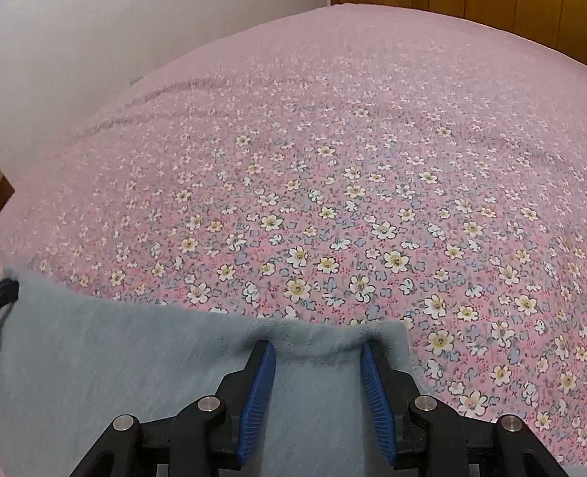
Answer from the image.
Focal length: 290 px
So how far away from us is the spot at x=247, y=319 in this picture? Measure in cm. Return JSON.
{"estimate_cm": 11.9}

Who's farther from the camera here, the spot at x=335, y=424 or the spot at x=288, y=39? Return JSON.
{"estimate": "spot at x=288, y=39"}

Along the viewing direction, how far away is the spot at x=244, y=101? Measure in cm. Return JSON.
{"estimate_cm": 27.9}

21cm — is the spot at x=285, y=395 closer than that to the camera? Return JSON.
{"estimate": true}

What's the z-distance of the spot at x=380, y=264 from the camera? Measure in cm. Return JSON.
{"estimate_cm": 13.2}

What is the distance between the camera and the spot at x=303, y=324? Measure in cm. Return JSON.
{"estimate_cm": 11.3}

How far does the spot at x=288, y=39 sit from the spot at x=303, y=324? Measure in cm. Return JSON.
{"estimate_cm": 55.9}

